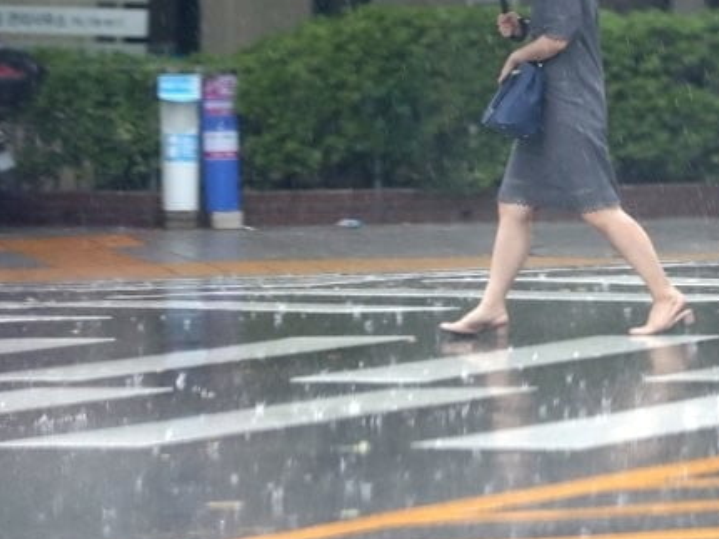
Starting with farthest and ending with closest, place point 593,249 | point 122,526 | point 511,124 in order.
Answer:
point 593,249 → point 511,124 → point 122,526

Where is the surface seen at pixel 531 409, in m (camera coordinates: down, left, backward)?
(0.49, -0.60, -9.71)

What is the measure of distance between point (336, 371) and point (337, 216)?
8958 millimetres

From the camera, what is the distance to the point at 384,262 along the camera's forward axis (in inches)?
681

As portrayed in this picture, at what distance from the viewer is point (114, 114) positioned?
19838mm

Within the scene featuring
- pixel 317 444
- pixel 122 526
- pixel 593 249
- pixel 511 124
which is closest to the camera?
pixel 122 526

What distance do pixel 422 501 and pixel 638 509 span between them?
63 centimetres

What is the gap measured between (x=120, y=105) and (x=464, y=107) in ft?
7.98

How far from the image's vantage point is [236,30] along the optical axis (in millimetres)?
24030

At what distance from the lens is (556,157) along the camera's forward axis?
1187 cm

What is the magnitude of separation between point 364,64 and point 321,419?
10381mm

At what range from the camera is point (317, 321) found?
13.3m

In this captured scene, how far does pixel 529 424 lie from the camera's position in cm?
932

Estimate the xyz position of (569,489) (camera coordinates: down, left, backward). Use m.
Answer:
(0.63, -0.60, -7.94)

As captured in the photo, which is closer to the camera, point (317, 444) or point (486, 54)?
point (317, 444)

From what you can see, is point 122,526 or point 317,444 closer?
point 122,526

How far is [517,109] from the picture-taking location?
11.8 m

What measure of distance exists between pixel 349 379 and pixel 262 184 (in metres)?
9.41

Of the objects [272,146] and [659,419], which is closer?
[659,419]

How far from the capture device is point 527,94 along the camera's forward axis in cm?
1179

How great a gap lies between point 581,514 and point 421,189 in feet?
41.7

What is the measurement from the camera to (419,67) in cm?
1982

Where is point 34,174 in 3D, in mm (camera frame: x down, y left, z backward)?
(-677, 2306, -20011)
